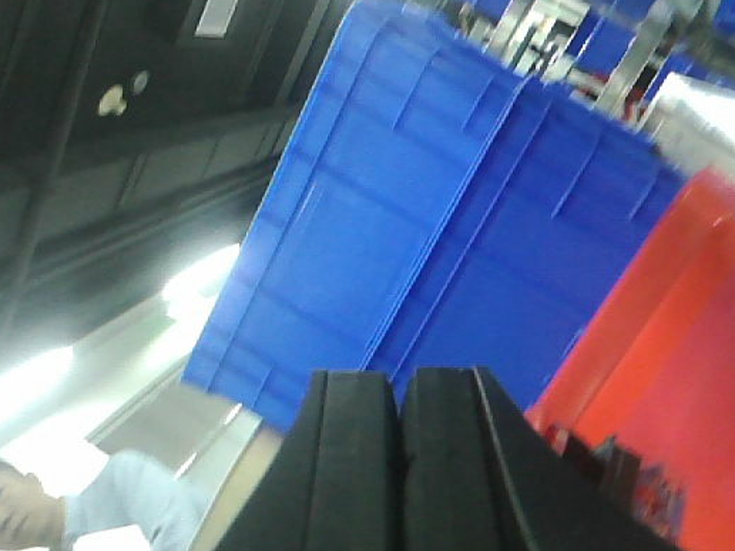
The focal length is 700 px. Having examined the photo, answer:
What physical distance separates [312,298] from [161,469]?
109.4 centimetres

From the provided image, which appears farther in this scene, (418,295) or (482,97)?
(418,295)

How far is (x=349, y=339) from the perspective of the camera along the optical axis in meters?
0.705

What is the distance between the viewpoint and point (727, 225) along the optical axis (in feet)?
1.392

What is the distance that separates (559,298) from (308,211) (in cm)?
24.7

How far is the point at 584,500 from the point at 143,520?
1.548 m

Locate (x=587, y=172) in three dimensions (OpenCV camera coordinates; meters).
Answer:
(0.185, -0.086, 0.580)

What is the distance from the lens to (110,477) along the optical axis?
1573mm

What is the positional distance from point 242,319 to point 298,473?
2.148 feet

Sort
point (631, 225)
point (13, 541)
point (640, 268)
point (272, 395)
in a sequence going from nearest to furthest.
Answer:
point (640, 268)
point (631, 225)
point (272, 395)
point (13, 541)

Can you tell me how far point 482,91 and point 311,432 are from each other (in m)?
0.530

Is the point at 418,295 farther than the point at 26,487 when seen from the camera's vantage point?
No

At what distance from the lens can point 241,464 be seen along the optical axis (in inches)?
29.33

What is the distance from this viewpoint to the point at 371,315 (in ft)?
2.260

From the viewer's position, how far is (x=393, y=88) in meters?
0.609

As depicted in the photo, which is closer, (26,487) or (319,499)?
(319,499)

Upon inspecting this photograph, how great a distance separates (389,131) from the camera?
62.4 cm

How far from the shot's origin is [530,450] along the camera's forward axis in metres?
0.089

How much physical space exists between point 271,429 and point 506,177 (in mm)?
356

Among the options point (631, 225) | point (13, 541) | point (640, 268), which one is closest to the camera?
point (640, 268)

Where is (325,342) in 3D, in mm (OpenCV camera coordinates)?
(-42, 67, 715)

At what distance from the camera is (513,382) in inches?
26.22

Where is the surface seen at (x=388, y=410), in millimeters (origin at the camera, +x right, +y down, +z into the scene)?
(3, 20, 105)
